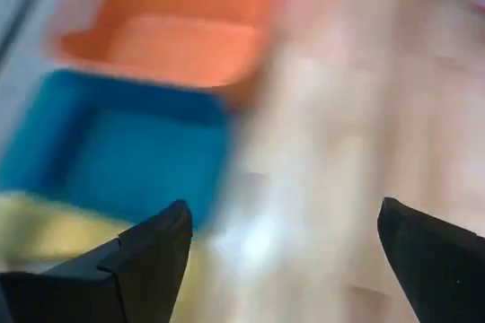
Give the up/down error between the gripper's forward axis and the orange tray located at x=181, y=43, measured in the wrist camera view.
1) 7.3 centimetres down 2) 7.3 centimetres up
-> 2)
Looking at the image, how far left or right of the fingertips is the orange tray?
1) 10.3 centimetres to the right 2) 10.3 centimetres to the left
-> 2)
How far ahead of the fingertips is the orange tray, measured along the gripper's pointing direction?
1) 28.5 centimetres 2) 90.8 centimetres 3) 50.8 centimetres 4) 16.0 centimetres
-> 1)
